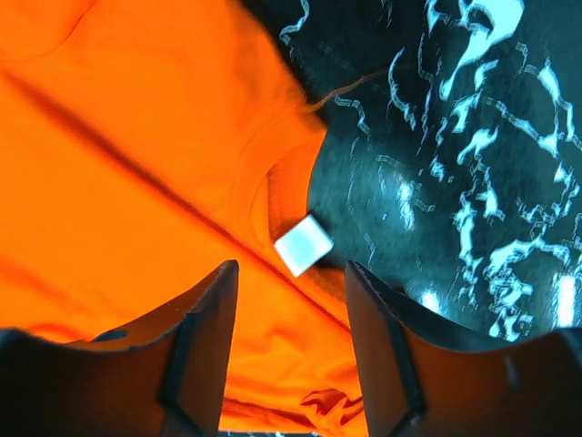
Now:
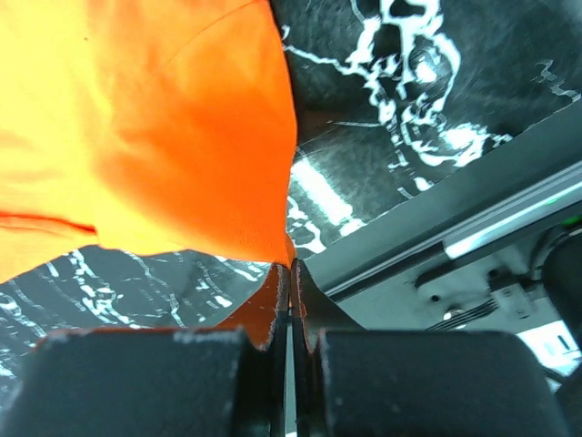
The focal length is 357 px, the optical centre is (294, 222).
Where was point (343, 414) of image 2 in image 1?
on the gripper
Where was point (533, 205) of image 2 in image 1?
out of view
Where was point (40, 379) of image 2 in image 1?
on the gripper
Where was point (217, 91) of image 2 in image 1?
hidden
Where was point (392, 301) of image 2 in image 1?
out of view
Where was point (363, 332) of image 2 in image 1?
on the gripper
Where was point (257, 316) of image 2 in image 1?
on the gripper
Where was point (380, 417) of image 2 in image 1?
on the gripper
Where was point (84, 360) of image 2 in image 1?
on the gripper
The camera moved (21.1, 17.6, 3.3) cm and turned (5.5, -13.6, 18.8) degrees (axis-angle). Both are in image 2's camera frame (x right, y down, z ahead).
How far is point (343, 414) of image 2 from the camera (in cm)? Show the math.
Same point in image 1: it moves with the camera, so can't triangulate
Depth ≈ 3.0 cm
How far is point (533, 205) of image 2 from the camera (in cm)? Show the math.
Same point in image 1: out of view, so can't triangulate
Depth ≈ 20.9 cm
